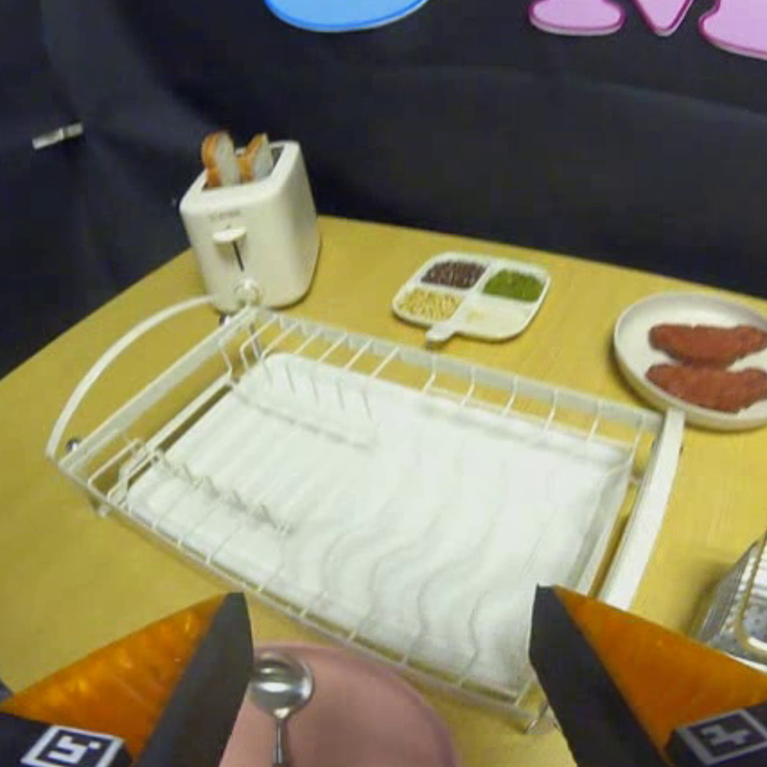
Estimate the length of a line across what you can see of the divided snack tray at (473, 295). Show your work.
Real size ≈ 16.2 cm
Edge pixels: (394, 299), (545, 299)
Size in the image = 545 - 394 = 151 px
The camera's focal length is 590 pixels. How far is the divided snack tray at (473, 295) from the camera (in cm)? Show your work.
Depth = focal length · real size / size in the image = 590 · 16.2 / 151 = 63.3 cm
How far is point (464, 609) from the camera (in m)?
0.331
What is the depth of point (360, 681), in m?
0.293
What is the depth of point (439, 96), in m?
0.692
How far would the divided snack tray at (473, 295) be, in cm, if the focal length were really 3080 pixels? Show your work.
Depth = focal length · real size / size in the image = 3080 · 16.2 / 151 = 330.4 cm
